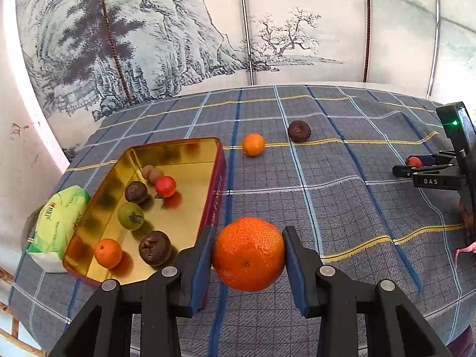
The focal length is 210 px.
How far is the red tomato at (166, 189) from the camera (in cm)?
28.0
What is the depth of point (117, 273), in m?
0.200
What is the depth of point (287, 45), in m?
0.650
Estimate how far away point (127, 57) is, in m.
0.571
